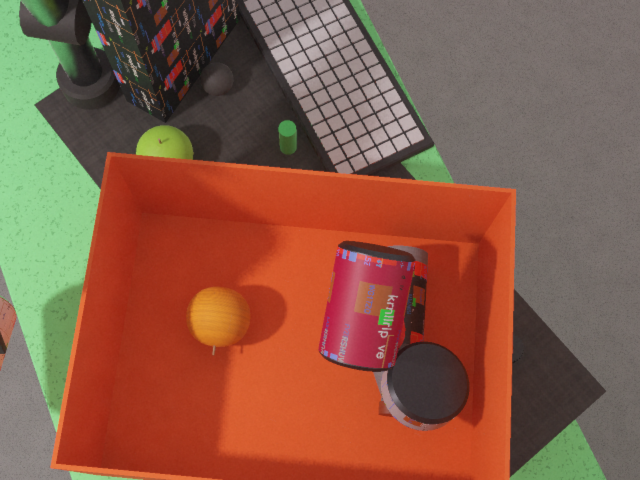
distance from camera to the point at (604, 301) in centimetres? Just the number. 188.4
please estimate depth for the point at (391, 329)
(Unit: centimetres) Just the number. 77.7
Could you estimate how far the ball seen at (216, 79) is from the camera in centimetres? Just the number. 100.5
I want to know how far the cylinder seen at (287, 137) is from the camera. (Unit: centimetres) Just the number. 97.0
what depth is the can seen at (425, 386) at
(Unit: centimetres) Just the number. 84.0
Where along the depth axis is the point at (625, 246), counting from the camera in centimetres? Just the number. 192.3
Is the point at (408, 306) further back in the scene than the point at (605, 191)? no
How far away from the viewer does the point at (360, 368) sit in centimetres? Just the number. 77.4
